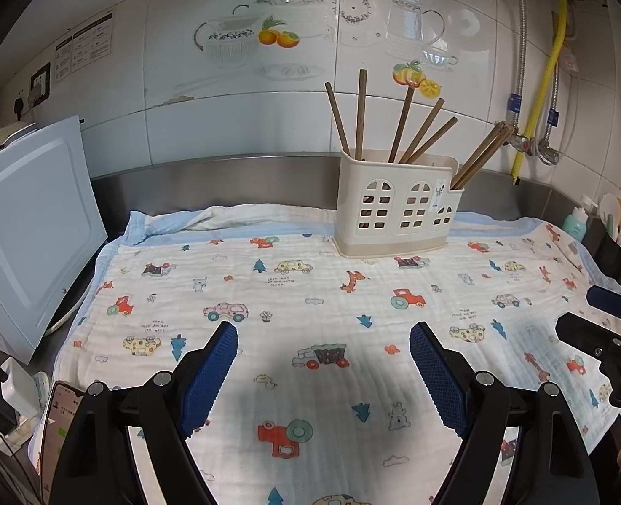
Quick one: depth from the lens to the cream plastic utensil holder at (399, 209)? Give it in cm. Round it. 33 centimeters.
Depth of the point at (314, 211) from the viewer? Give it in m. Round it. 0.45 meters.
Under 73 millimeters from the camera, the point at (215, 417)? Nope.
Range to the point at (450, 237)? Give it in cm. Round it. 43 centimeters.
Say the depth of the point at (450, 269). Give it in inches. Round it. 14 inches.
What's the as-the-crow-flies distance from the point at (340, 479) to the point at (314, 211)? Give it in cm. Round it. 39 centimeters.
